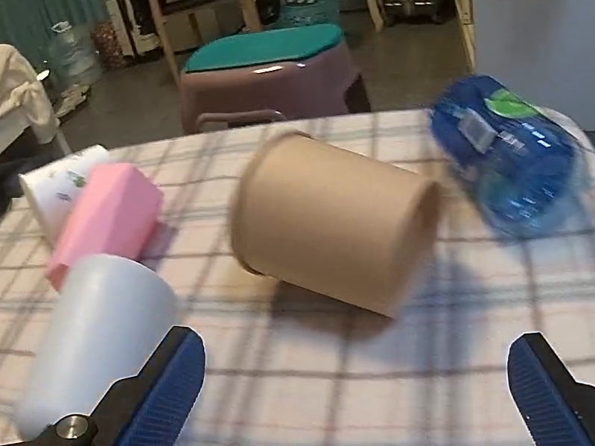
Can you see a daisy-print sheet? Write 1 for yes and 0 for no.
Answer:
0
